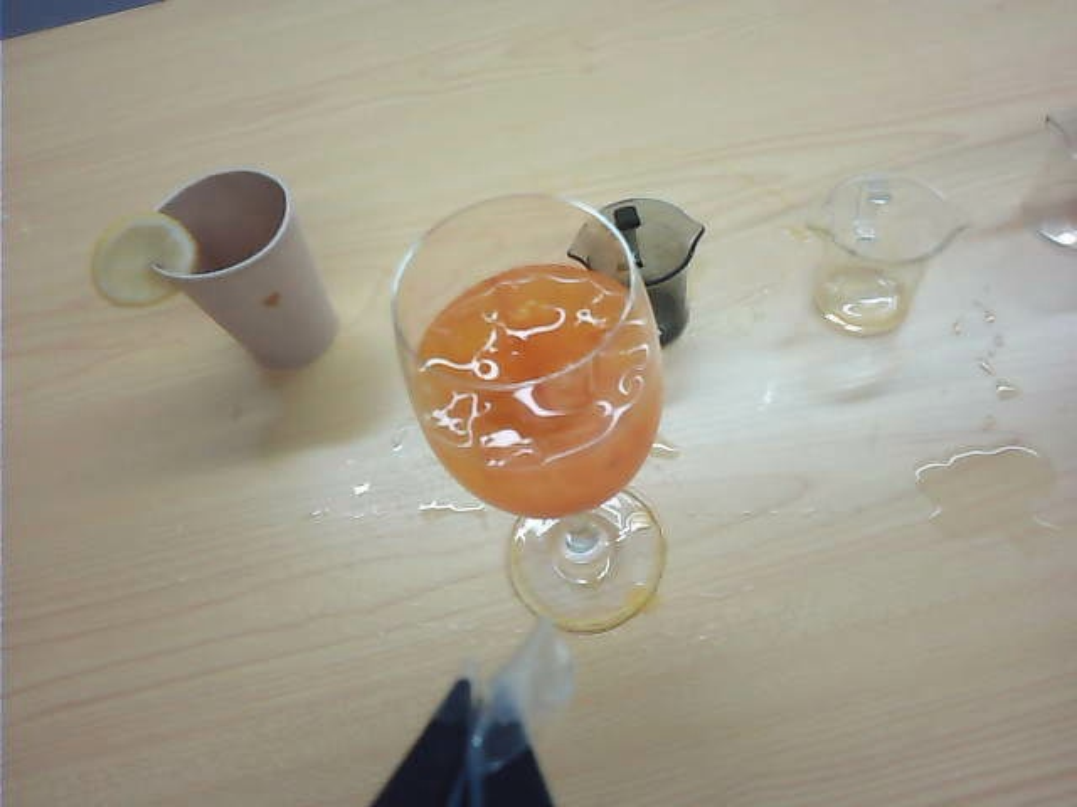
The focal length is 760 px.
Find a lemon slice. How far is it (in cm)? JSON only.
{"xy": [143, 242], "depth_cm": 36.3}
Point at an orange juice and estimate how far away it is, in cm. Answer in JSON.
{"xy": [535, 390], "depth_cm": 19.7}
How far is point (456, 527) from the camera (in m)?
0.384
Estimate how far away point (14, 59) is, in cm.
66.7
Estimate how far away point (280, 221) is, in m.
0.406
